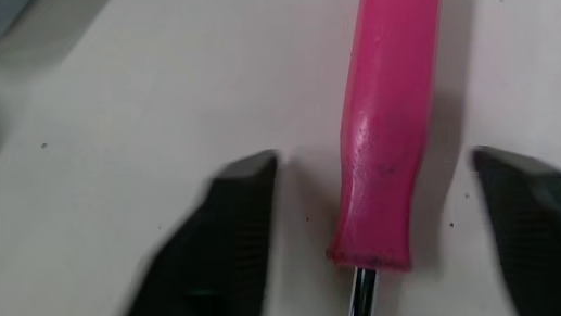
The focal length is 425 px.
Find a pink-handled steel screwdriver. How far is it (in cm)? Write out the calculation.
Location: (388, 94)
Edge pixels: (341, 150), (420, 158)
Apparent size = √((420 − 341)² + (158 − 150)²) = 79 px
Real size ≈ 1.7 cm
Distance = focal length × real size ÷ apparent size = 425 × 1.7 ÷ 79 = 9.1 cm
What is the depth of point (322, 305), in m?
0.094
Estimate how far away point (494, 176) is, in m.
0.094
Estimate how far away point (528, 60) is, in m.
0.109
